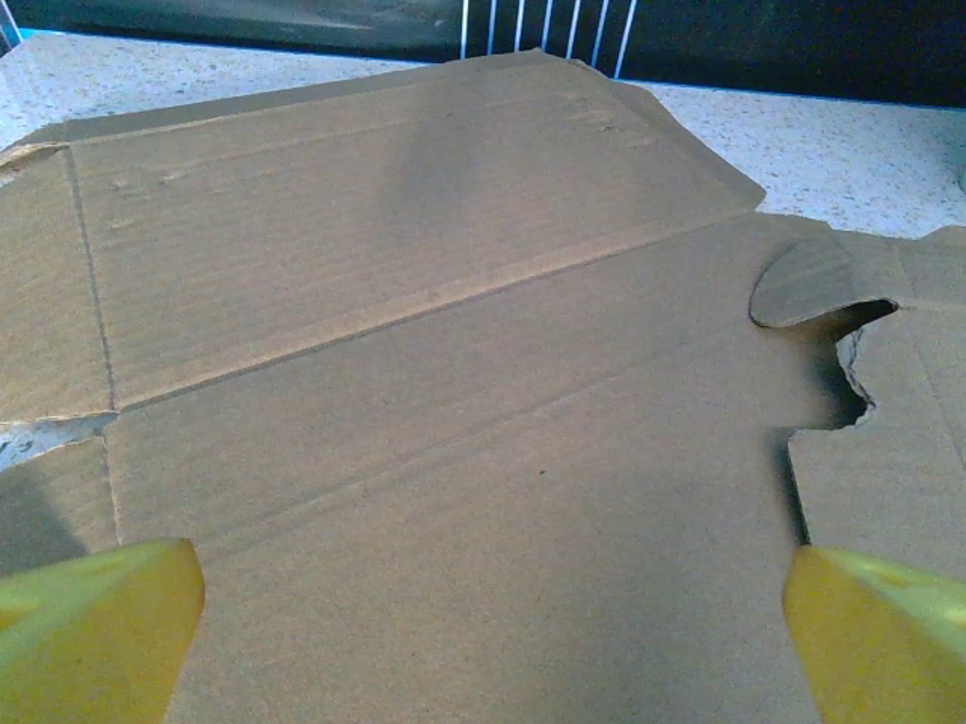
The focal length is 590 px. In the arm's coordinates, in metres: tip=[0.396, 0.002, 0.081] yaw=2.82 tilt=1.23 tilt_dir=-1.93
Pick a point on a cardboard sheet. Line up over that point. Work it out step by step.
Cardboard sheet: at (453, 377)
Where the gripper would land: (464, 687)
Error right in the image ≈ -0.007 m
Error up in the image ≈ 0.089 m
Image right, in the arm's axes = (cos(yaw), sin(yaw)) = (cos(2.82), sin(2.82)) = (-0.949, 0.316)
Image up, in the arm's axes = (-sin(yaw), cos(yaw)) = (-0.316, -0.949)
Move = error right × image right + error up × image up = -0.007 × (-0.949, 0.316) + 0.089 × (-0.316, -0.949) = (-0.021, -0.087) m
New position = tip + move = (0.396, 0.002) + (-0.021, -0.087) = (0.375, -0.085) m
Length of the move = √((-0.021)² + (-0.087)²) = 0.089 m
Lined up to begin with (within 0.02 m)? 0.089 ≥ 0.02, so no
